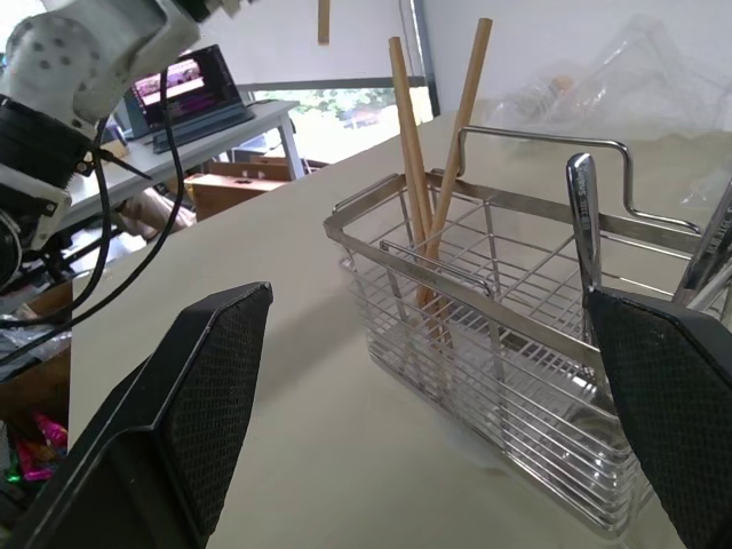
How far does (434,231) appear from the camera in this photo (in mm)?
317

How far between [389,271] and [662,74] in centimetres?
50.1

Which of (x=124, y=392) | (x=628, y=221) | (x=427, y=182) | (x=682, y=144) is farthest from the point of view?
(x=682, y=144)

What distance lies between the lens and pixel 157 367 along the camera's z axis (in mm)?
64

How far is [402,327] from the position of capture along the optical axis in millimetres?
304

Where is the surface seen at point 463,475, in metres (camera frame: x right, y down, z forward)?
(0.063, 0.121, 0.272)

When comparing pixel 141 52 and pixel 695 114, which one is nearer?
pixel 141 52

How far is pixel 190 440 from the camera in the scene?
0.06 m

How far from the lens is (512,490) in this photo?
25.6 cm

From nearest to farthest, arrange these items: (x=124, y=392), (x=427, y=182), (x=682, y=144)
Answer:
(x=124, y=392)
(x=427, y=182)
(x=682, y=144)

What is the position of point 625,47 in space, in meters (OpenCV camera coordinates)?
(0.326, -0.279, 0.551)

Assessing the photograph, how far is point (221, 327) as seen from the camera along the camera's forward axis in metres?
0.07

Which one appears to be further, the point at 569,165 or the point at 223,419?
the point at 569,165

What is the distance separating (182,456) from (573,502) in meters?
0.24

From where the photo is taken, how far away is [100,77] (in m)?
0.28

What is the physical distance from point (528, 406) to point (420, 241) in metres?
0.14

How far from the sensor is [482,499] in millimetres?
257

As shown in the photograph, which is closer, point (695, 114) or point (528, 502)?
point (528, 502)

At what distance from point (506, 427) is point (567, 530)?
0.06 meters

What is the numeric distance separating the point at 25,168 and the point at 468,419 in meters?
0.32

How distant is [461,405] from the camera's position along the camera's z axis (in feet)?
0.95

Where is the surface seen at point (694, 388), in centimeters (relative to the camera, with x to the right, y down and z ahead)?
(5.0, 1.7, 6.6)

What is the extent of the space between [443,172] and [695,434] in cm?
26.7
